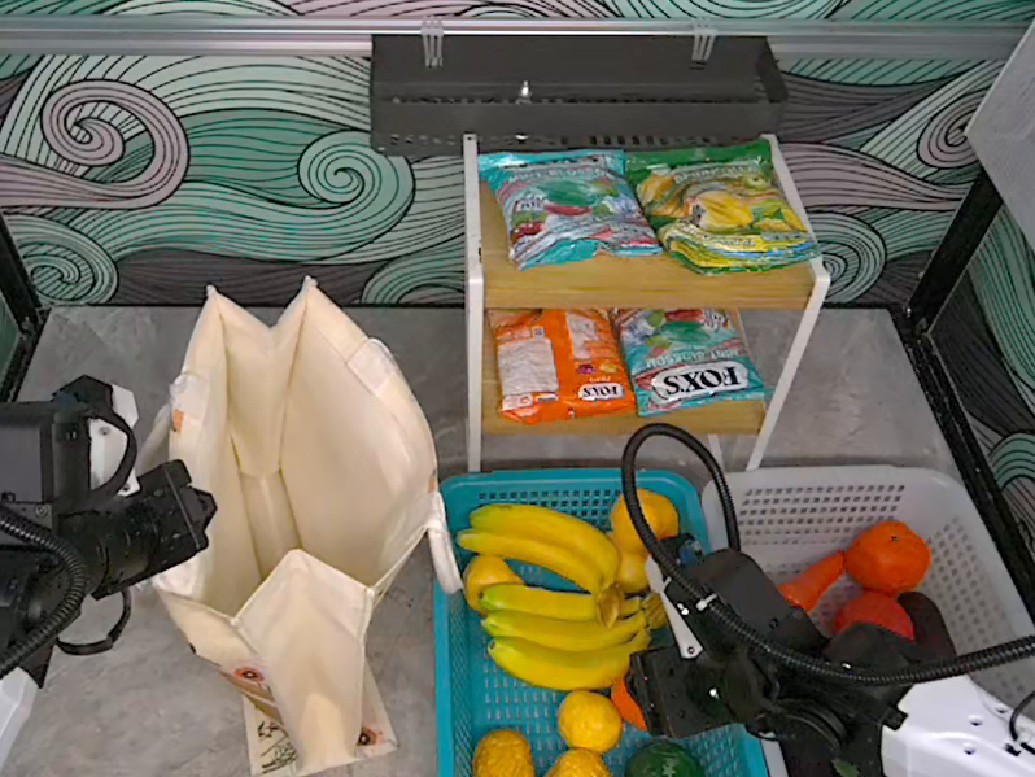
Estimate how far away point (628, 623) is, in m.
0.900
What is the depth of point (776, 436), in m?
0.905
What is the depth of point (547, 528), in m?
0.946
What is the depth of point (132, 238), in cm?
118.8
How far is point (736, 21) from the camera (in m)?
0.968
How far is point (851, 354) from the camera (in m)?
1.193
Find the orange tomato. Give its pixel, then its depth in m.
(886, 558), 0.933 m
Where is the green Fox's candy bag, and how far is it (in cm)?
(678, 354), 93.0 cm
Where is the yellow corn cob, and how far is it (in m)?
(505, 776), 0.808 m
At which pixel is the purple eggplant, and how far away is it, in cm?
(800, 743), 58.3 cm
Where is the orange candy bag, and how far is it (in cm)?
(551, 363), 93.4 cm
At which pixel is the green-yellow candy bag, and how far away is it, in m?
(717, 212), 0.793 m
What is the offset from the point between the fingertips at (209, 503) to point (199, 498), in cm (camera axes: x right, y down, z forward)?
-0.3, -0.6, -1.9
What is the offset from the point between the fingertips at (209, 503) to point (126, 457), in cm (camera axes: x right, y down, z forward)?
-2.3, -4.7, -13.2
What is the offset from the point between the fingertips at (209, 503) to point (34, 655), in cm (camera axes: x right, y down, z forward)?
-1.8, 3.9, -28.4
